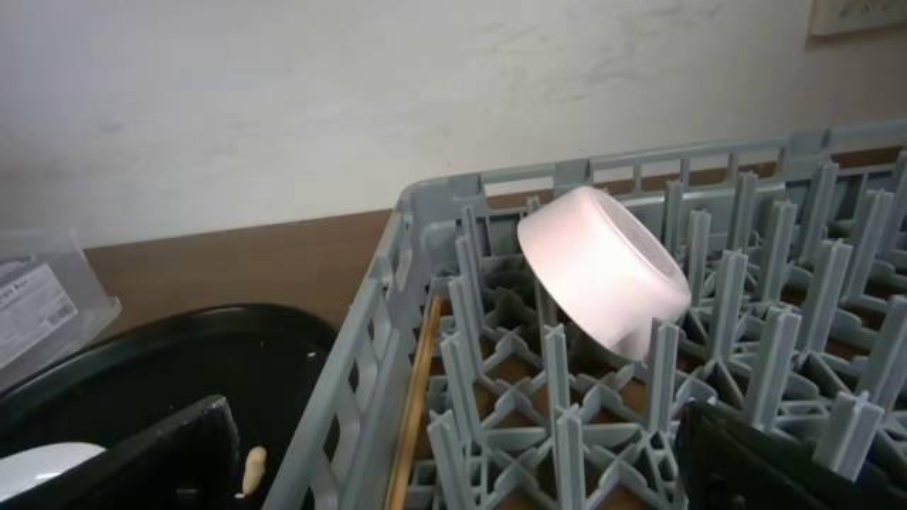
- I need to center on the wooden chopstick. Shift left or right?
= left
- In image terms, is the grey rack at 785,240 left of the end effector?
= nope
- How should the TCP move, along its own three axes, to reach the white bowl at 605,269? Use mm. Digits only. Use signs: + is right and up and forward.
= [+86, -43, +158]
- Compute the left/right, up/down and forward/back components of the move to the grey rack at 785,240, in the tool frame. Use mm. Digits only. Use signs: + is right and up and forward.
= [+231, -51, +220]
